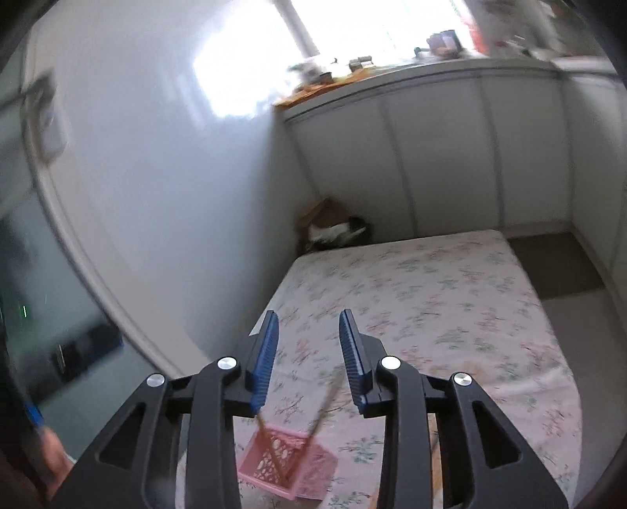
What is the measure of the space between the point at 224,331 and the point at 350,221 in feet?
1.822

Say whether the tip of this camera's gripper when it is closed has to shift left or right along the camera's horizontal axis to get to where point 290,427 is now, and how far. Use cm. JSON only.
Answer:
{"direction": "left", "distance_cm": 2.9}

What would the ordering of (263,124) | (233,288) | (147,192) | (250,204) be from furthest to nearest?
(263,124) > (250,204) > (233,288) > (147,192)

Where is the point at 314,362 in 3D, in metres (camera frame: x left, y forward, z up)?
(-0.010, 0.397, -0.181)

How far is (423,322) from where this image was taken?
1.228 ft

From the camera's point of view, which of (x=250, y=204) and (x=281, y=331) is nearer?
(x=281, y=331)

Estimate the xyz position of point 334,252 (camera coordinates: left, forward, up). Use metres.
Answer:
(-0.070, 0.681, 0.019)

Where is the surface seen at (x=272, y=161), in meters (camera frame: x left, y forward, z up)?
(0.136, 0.825, 0.358)

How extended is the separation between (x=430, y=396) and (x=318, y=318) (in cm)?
43.4

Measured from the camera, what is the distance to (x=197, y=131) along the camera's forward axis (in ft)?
1.793

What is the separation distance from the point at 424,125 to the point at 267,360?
36.12 inches

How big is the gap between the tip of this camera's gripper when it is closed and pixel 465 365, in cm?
29.3

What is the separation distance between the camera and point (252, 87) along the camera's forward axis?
0.745m

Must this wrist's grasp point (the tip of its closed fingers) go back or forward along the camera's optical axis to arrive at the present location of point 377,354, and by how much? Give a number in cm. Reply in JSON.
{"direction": "back", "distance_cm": 4.7}

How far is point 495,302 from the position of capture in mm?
326

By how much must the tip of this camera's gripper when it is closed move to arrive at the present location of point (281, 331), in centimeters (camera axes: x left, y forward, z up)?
(6.0, 36.4, -11.6)

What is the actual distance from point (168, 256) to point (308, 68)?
1344 mm

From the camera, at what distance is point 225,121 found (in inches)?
24.93

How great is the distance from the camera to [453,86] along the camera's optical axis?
0.564 meters

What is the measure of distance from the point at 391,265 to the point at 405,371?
0.491 m

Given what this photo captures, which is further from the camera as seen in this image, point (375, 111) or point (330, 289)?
point (375, 111)

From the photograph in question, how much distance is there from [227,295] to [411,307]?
0.456 meters

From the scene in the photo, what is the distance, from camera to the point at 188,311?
0.506 metres

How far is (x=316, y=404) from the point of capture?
324 millimetres

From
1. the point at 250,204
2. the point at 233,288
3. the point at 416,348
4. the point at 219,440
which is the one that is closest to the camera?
the point at 219,440

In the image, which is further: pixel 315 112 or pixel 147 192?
pixel 315 112

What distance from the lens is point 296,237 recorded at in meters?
0.919
